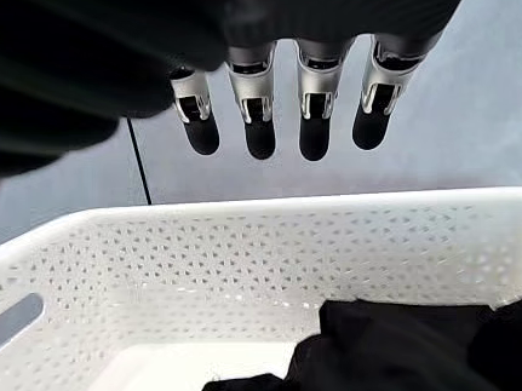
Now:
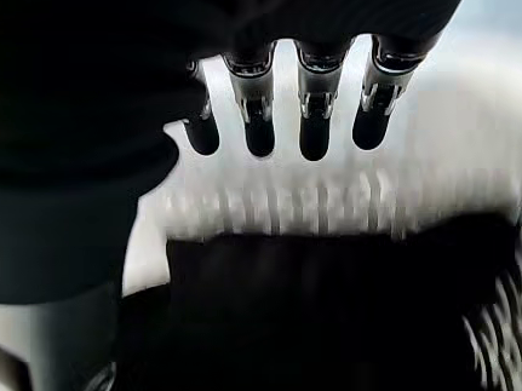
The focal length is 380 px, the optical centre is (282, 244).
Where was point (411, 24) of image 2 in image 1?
on the gripper
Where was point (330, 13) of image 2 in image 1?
on the gripper
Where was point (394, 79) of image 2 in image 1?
on the gripper
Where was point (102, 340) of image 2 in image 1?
on the gripper
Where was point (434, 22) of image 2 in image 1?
on the gripper
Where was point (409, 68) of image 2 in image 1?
on the gripper
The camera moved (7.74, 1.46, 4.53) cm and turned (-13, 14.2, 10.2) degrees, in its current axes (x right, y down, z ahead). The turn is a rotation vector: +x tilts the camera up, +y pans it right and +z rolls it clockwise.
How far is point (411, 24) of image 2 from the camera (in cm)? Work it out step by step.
Match in image 1: it moves with the camera, so can't triangulate
Depth by eye ≈ 8.8 cm
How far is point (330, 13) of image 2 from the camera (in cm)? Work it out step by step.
Match in image 1: it moves with the camera, so can't triangulate
Depth by eye ≈ 7.5 cm
